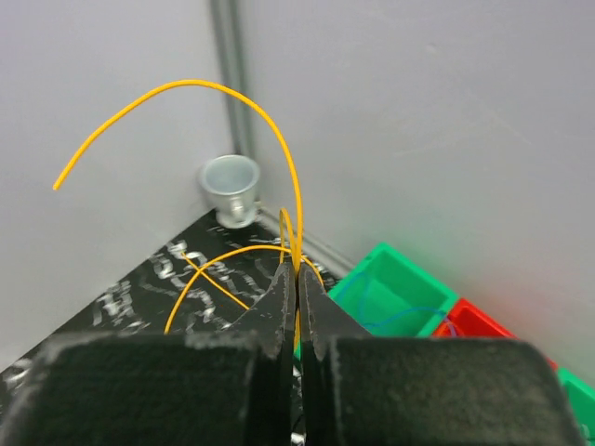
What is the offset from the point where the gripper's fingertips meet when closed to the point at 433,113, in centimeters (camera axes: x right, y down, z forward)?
(13.1, -12.9, 20.3)

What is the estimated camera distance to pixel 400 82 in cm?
35.4

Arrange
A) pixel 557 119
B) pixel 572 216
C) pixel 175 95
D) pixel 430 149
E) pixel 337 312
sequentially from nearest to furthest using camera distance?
pixel 337 312 → pixel 557 119 → pixel 572 216 → pixel 430 149 → pixel 175 95

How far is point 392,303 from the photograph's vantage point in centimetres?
52.2

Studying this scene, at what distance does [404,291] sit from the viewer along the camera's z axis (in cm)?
50.8

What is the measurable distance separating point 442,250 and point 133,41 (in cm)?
42.9

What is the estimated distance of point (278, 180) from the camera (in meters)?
0.60

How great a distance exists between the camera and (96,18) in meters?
0.34

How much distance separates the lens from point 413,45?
324 mm

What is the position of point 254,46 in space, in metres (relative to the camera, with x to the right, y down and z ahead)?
(-0.058, -0.222, 0.447)

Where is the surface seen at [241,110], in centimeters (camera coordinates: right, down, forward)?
(-8.7, -17.0, 52.9)

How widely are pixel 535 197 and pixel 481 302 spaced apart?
0.611ft

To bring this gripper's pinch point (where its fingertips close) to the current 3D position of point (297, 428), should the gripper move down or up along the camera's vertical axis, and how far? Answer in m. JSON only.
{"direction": "down", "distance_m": 0.043}

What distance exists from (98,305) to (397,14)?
0.52m

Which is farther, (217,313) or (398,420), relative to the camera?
(217,313)

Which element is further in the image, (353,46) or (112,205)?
(112,205)

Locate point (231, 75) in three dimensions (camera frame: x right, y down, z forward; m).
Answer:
(-0.094, -0.203, 0.486)

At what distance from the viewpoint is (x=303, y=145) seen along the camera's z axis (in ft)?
1.67

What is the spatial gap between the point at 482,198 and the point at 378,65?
0.566 feet

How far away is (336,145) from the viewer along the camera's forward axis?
0.47 m

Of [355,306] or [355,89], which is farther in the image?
[355,306]

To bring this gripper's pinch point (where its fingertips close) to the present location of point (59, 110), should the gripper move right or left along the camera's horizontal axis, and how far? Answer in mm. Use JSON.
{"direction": "left", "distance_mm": 237}

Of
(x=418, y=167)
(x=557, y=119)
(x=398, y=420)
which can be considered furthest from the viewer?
(x=418, y=167)

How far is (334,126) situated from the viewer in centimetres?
44.8

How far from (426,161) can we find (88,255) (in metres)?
0.44

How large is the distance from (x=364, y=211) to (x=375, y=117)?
0.492 feet

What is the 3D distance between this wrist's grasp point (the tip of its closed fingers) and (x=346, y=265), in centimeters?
46.9
